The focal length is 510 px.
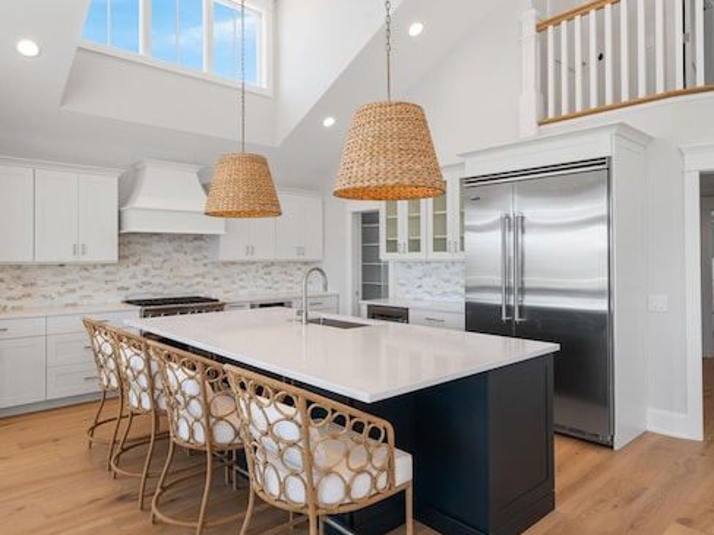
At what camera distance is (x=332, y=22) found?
505cm

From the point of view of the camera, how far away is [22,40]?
367cm

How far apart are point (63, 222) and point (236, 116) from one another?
6.64 feet

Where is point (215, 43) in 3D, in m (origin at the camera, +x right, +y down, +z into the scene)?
(-1.50, -2.38, 5.26)

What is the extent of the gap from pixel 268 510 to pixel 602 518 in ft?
5.73

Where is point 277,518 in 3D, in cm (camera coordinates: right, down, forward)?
(-42, 132, 270)

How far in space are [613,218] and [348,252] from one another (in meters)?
3.68

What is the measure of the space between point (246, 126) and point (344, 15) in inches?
61.1

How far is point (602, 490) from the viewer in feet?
9.95

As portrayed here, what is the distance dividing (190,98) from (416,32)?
7.74ft

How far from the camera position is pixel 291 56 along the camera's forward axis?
5.50 meters

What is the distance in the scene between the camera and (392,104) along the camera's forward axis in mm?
2187

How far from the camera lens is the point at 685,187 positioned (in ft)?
12.7

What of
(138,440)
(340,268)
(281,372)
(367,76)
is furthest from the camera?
(340,268)

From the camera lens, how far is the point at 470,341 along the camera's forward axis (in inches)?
112

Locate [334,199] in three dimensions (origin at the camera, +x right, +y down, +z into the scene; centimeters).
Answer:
(-31, -91, 677)

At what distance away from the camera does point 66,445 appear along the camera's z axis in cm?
367

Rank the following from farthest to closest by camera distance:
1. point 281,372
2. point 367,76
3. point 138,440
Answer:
point 367,76, point 138,440, point 281,372

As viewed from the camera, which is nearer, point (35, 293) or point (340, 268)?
point (35, 293)

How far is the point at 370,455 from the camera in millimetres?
1902

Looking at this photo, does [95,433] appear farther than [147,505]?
Yes

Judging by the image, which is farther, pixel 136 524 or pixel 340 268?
pixel 340 268

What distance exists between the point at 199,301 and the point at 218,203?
275 centimetres
